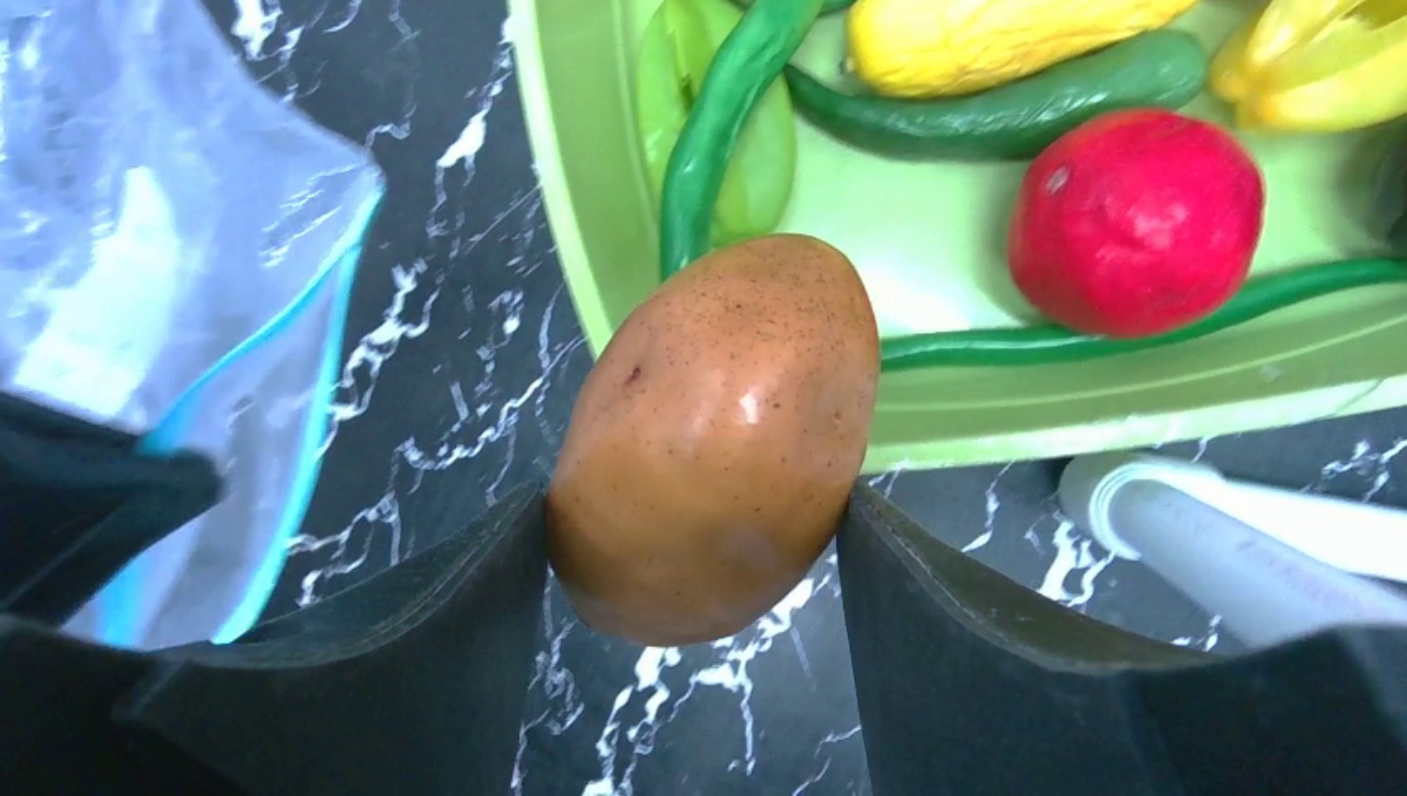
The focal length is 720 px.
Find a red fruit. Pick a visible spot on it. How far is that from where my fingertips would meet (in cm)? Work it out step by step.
Where the fingertips would meet: at (695, 497), depth ≈ 14.9 cm
Red fruit: at (1140, 203), depth ≈ 21.4 cm
Ahead = object depth − fingertip depth = 21.4 − 14.9 = 6.5 cm
Right of the fingertips ≈ 13.3 cm
Down from the fingertips ≈ -8.0 cm
Straight-line distance = √(ahead² + right² + down²) = √(6.5² + 13.3² + (-8.0)²) = 16.8 cm
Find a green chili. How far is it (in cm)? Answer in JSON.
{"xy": [764, 40], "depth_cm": 23.8}
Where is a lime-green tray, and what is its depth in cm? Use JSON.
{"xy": [1311, 364], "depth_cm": 22.7}
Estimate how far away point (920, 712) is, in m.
0.090
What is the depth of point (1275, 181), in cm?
26.6
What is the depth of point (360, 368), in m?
0.346
